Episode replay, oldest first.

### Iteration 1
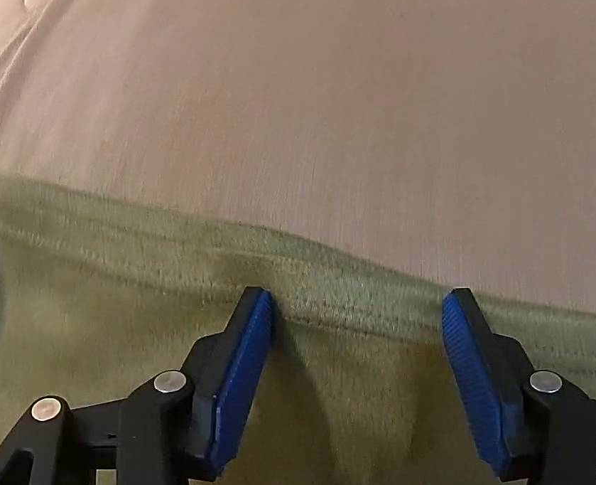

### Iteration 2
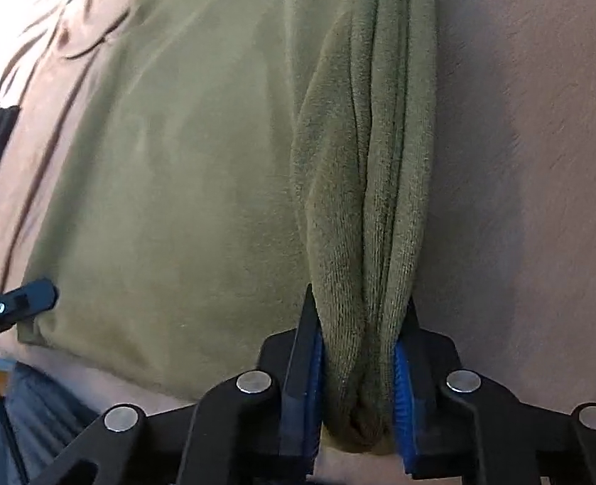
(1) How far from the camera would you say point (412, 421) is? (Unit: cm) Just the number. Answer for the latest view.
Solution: 8.0
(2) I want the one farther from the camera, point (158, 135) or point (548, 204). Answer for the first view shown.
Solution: point (158, 135)
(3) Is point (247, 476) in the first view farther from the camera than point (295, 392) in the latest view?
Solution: yes
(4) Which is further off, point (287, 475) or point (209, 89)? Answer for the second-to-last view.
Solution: point (209, 89)
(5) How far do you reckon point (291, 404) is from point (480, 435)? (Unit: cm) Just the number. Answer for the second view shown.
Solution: 3.6
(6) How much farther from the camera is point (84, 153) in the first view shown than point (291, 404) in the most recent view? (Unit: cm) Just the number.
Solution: 6.8
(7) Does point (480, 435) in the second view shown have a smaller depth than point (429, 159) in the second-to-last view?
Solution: yes
